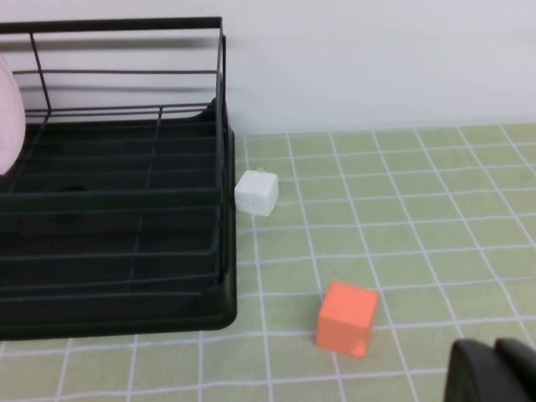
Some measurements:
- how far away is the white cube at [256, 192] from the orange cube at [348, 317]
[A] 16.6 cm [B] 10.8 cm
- A
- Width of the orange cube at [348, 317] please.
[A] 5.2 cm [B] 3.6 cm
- B
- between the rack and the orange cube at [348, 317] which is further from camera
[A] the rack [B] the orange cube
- A
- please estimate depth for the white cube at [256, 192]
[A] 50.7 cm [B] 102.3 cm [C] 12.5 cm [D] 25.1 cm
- A
